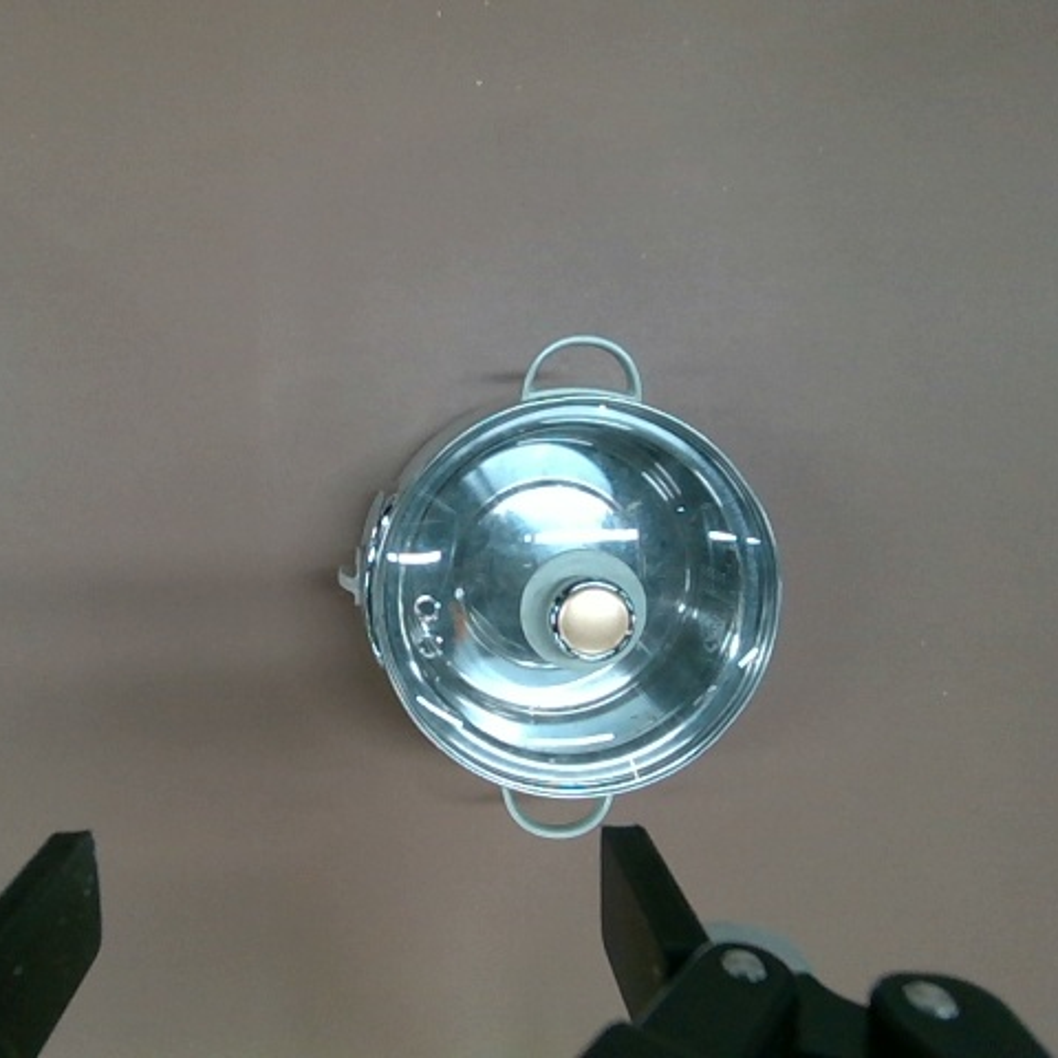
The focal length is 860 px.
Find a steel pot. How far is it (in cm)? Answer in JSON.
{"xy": [578, 596], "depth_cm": 45.0}
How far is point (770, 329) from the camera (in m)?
0.613
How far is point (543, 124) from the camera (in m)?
0.601
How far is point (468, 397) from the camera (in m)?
0.620
